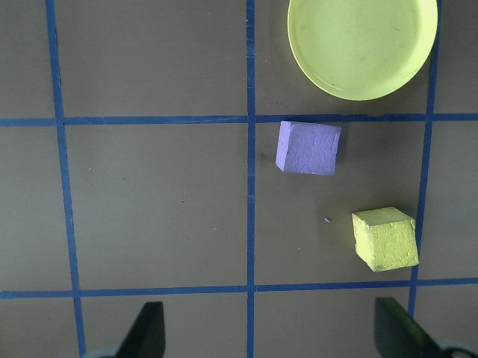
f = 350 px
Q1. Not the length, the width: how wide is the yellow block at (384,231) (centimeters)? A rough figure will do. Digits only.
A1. 8

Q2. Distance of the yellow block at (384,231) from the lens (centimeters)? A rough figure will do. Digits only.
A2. 42

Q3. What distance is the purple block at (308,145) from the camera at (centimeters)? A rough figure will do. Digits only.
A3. 40

